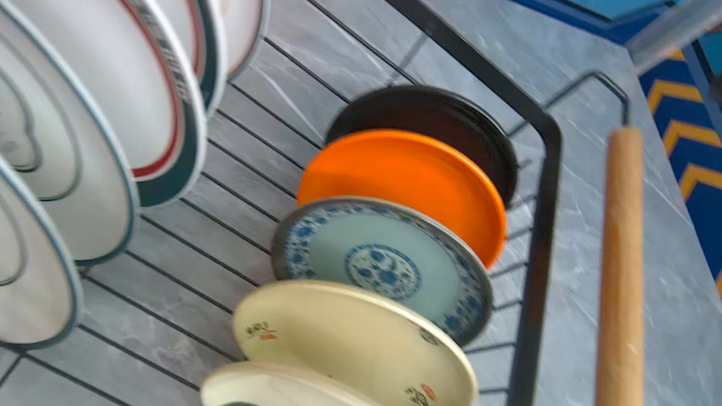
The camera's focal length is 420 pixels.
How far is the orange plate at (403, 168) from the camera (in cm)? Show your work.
Actual size ≈ 12.9 cm
Edges: (318, 155), (506, 218)
Size in pixels = √((506 - 318)² + (218 - 155)²) = 198 px
Depth = focal length × actual size / size in pixels = 420 × 12.9 / 198 = 27.4 cm
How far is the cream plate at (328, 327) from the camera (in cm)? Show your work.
Actual size ≈ 14.0 cm
Edges: (245, 298), (476, 395)
Size in pixels = √((476 - 245)² + (395 - 298)²) = 251 px
Depth = focal length × actual size / size in pixels = 420 × 14.0 / 251 = 23.4 cm
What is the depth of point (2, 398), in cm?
25.0
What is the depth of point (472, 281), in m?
0.259
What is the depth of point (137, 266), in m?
0.304
